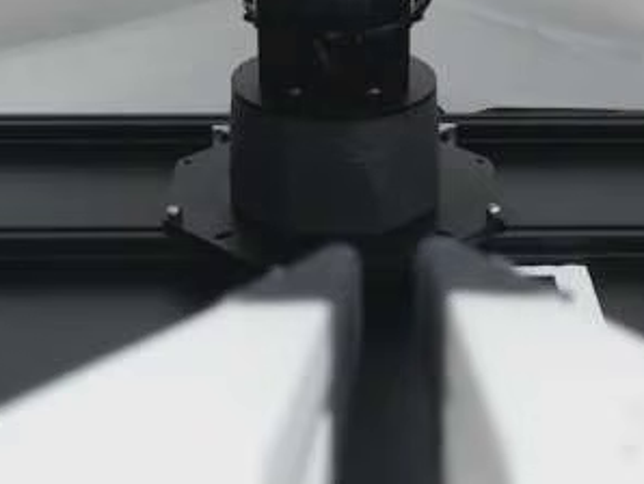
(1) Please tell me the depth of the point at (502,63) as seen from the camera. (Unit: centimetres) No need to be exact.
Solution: 98
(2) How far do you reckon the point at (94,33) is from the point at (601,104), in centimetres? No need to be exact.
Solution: 38
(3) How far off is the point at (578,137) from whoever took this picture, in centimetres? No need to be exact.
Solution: 87
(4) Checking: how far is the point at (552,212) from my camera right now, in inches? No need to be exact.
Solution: 31
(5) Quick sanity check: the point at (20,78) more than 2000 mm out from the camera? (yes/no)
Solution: no
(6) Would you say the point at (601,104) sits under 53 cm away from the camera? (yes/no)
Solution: no
